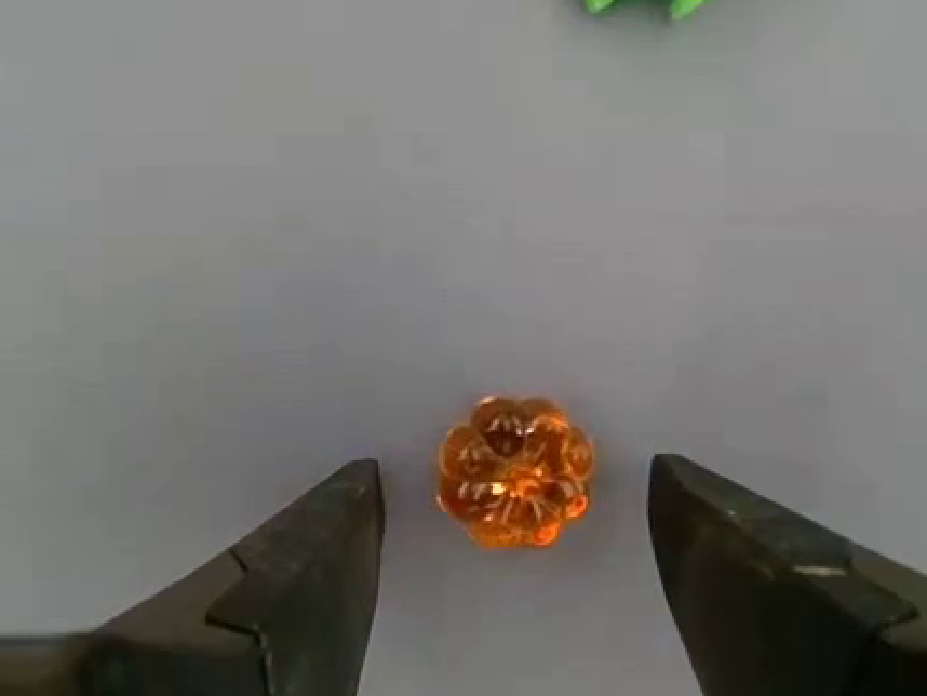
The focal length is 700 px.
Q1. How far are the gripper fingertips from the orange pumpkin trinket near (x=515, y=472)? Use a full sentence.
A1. The straight-line distance between the gripper tips and the orange pumpkin trinket near (x=515, y=472) is 1.1 centimetres.

